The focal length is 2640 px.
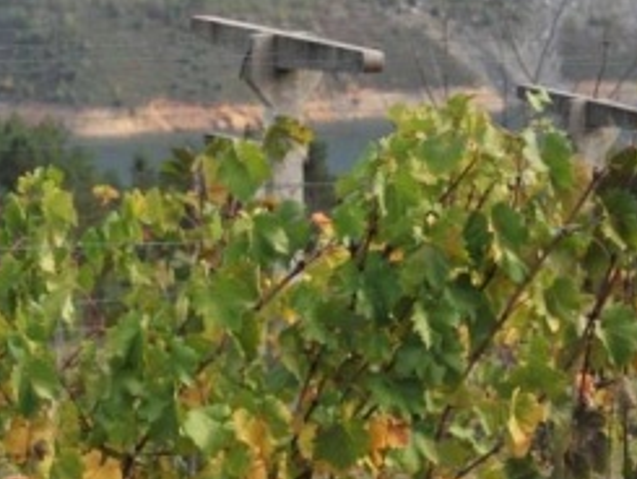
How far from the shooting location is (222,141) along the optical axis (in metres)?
5.89

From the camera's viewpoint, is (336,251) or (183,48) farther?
(183,48)

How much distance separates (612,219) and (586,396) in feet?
1.60

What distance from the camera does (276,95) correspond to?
8745mm

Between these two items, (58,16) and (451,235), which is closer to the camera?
(451,235)

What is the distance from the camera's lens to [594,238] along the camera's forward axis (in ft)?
18.8

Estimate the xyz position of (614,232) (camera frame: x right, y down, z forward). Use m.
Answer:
(0.64, -0.01, 5.70)

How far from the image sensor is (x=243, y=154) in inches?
231

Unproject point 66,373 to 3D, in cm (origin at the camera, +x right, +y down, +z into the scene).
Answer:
(-63, 33, 667)

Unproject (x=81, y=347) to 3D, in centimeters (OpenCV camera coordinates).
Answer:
(-56, 26, 634)

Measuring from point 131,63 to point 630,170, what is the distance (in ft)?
102

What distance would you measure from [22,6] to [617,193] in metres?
36.0

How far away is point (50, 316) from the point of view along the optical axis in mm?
5941

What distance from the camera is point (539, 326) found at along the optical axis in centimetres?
628

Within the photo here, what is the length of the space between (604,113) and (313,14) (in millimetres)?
32656

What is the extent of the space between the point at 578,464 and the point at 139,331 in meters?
0.98

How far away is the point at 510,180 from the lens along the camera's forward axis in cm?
581

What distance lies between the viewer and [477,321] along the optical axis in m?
5.83

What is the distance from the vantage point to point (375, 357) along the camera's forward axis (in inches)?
224

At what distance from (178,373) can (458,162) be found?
29.7 inches
